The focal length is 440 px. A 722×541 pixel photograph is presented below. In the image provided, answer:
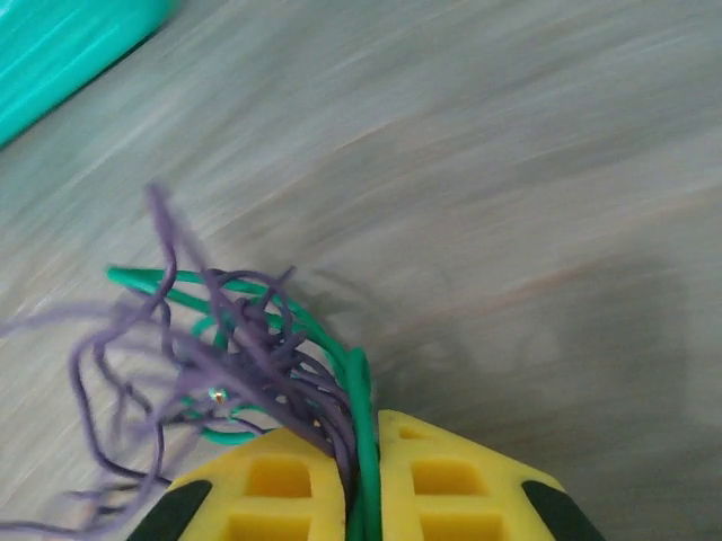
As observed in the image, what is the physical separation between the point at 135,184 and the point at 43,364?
0.286 ft

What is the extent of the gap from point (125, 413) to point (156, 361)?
2.4 cm

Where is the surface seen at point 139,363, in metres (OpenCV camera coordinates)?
(-0.079, 0.034, 0.152)

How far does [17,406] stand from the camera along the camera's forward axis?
0.185 meters

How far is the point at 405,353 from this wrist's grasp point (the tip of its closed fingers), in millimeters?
23

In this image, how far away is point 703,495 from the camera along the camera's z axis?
0.081m

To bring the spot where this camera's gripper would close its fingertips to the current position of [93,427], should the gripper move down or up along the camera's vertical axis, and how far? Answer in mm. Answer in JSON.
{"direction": "down", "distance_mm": 23}

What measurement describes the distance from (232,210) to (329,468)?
0.305 feet

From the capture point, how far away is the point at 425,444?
75 mm

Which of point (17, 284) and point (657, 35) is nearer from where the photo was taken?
point (657, 35)

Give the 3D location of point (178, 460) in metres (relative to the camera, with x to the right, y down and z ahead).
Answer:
(-0.059, 0.061, 0.137)

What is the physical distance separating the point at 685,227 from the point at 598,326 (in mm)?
25

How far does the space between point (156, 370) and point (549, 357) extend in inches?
4.87

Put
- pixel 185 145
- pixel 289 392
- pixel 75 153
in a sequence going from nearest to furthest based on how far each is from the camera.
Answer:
pixel 289 392, pixel 185 145, pixel 75 153

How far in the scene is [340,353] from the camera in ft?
0.352

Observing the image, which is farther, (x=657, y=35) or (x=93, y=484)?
(x=93, y=484)

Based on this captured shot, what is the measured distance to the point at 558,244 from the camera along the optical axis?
3.73 inches

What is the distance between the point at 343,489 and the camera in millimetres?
67

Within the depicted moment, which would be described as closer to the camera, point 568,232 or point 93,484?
point 568,232

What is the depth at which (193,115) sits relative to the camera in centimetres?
14.9

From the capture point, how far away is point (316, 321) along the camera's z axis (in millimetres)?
118

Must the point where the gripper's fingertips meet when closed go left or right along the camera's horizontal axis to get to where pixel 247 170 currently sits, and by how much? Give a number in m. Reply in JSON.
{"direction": "left", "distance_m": 0.037}

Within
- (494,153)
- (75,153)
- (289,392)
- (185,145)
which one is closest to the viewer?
(289,392)

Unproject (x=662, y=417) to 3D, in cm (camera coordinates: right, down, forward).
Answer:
(5.7, 2.9, 8.4)

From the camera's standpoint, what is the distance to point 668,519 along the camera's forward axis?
8.3cm

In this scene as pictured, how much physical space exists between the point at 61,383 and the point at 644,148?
0.682ft

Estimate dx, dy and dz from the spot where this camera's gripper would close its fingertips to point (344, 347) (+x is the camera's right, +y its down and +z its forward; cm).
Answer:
(-0.6, -1.4, 2.3)
